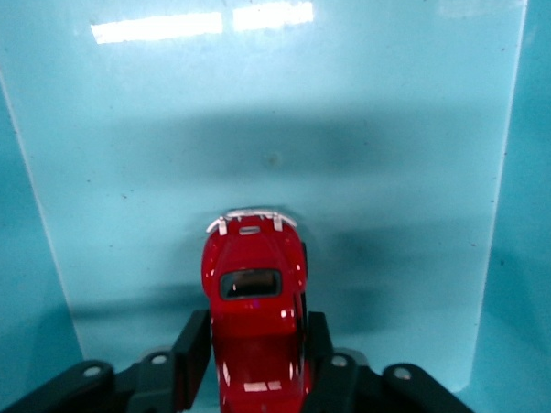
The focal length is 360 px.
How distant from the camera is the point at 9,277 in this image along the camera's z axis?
14.9 cm

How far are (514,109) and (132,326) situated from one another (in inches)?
8.44

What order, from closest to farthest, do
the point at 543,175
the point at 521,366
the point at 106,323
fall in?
the point at 543,175 < the point at 521,366 < the point at 106,323

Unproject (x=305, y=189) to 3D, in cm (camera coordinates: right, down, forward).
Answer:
(1.4, -0.8, 16.7)

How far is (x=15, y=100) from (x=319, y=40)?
0.130 m

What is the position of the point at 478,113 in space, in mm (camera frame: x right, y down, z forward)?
(92, -43, 158)

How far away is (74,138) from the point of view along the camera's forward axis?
0.156 meters

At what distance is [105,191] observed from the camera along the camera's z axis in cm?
16.4

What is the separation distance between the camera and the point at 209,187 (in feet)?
0.543

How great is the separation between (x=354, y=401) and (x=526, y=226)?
115mm

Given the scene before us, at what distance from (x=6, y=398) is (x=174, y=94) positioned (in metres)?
0.141

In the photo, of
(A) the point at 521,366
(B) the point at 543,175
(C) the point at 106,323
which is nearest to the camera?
(B) the point at 543,175

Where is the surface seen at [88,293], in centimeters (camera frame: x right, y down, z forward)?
(-9.5, 4.4, 18.1)

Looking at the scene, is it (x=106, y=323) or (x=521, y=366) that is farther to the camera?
(x=106, y=323)

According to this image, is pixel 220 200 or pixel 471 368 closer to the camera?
pixel 220 200

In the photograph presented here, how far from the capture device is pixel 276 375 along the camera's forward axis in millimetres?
150

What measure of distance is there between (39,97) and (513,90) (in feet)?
0.676

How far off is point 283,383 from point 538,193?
0.441 feet

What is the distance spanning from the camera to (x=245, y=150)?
16.1cm

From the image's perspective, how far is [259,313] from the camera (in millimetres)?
145

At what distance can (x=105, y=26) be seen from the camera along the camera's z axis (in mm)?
142

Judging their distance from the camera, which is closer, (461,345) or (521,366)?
(521,366)

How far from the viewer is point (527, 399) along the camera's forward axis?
160mm
